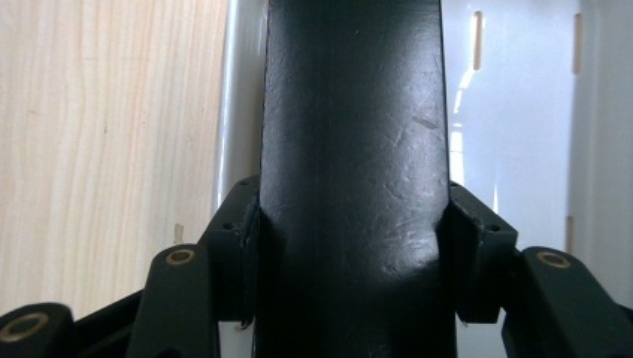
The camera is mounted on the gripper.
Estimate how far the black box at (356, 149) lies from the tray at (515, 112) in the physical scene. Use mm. 149 mm
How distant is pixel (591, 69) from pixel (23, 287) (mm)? 373 mm
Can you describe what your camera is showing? My gripper's black fingers are on either side of a scuffed black rectangular object over a white plastic bin, with a light wood-grain surface on the left.
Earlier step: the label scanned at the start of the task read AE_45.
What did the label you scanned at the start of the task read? The label read AE_45.
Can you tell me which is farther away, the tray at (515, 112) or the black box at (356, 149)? The tray
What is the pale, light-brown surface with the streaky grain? A wood-grain surface, likely a tabletop
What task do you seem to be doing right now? I seem to be gripping a black rectangular object to pick it up from or place it into a white bin.
